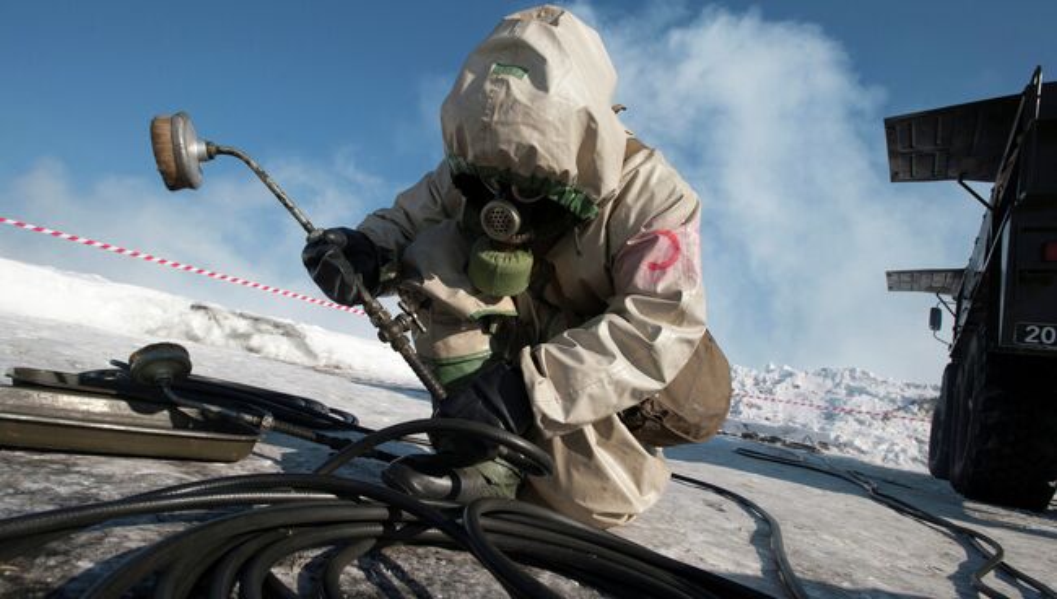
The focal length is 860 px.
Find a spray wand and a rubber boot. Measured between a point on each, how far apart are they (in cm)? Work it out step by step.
Spray wand: pixel (187, 174), depth ≈ 160.0 cm
Rubber boot: pixel (452, 479), depth ≈ 145.7 cm
Gap across the image ≈ 73.5 cm
Depth gap = 160.0 - 145.7 = 14.3 cm
Distance = √(gap across the image² + depth gap²) = √(73.5² + 14.3²) = 74.9 cm
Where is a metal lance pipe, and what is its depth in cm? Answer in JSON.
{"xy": [369, 305], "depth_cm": 166.9}
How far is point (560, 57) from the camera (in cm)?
146.0
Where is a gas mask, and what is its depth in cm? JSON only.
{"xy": [506, 230], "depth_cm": 155.7}
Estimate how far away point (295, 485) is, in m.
1.23
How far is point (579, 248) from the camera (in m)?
1.65
